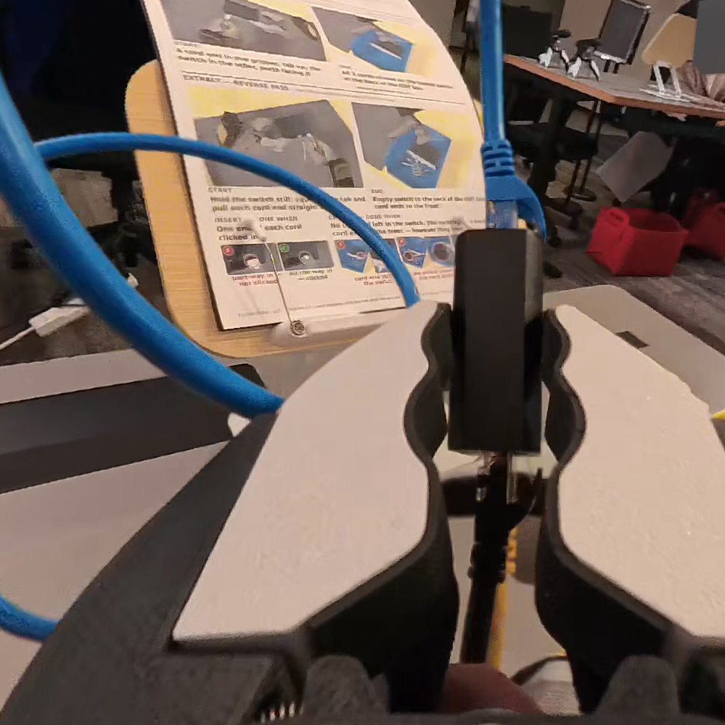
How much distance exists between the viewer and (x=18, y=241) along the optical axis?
223.9 centimetres

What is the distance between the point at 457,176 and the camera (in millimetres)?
559

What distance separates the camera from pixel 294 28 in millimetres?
541

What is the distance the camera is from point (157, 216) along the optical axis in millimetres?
456

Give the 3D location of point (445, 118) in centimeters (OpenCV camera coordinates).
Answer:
(8.8, -24.0, 56.8)

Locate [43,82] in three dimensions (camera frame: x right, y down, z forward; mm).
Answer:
(-884, -824, 1971)

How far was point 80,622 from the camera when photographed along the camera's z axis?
73 millimetres

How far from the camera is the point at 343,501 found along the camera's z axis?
81 millimetres

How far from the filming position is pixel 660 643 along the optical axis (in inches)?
2.25

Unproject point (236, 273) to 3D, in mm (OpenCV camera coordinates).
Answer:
(-84, -66, 463)

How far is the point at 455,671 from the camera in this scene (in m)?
0.126

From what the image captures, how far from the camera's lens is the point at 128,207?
2004 mm
